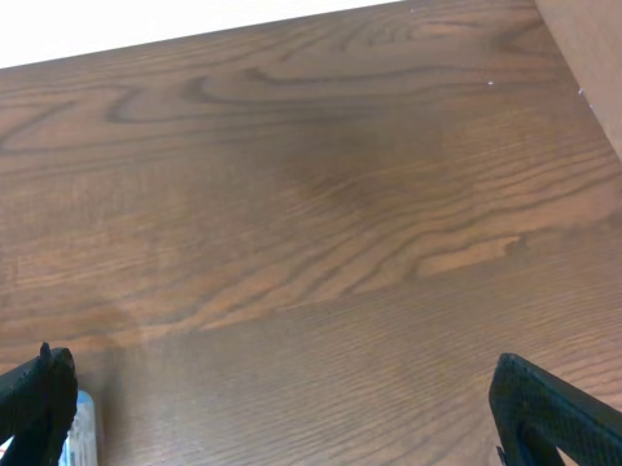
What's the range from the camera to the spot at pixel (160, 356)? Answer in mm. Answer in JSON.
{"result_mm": 387}
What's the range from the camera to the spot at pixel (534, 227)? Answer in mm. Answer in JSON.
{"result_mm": 467}
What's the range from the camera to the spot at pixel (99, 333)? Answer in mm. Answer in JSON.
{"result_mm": 387}
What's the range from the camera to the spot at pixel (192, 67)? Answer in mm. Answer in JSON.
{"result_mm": 490}
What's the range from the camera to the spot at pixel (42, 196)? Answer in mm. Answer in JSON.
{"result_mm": 423}
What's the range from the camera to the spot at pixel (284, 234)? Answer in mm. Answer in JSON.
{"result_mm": 436}
